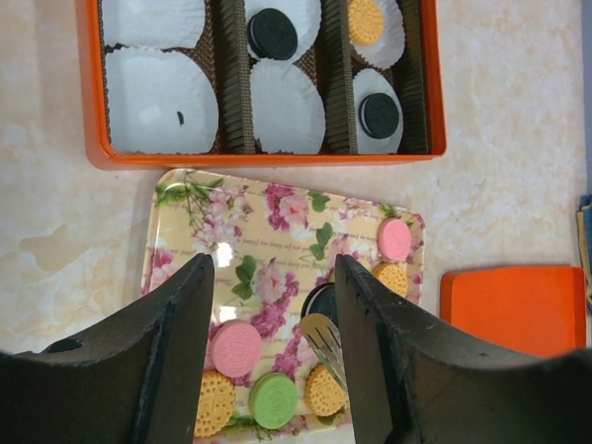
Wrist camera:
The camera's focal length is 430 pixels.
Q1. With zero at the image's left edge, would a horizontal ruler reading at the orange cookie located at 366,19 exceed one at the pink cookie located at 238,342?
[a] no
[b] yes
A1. [b]

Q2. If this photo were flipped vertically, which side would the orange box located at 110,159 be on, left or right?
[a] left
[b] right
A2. [a]

